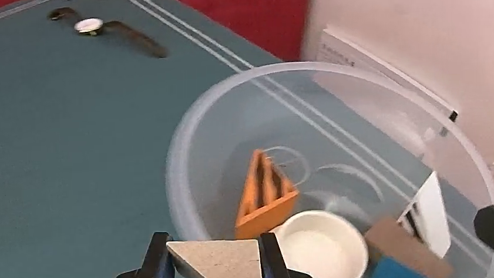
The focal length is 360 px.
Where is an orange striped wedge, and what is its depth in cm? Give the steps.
Location: (266, 194)
Opposite edges: (242, 193), (294, 206)
Span in pixels = sqrt((294 - 242)^2 + (206 - 193)^2) = 54 px
Physical span ≈ 3.0 cm
Depth = focal length * physical span / span in pixels = 360 * 3.0 / 54 = 20.0 cm
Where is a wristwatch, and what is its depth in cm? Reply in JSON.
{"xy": [98, 27], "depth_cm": 36.3}
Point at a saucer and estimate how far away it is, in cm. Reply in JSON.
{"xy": [325, 253], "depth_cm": 18.0}
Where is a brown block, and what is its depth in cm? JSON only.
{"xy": [410, 247], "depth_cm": 18.9}
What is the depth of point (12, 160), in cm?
23.9
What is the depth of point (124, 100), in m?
0.291
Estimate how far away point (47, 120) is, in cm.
27.0
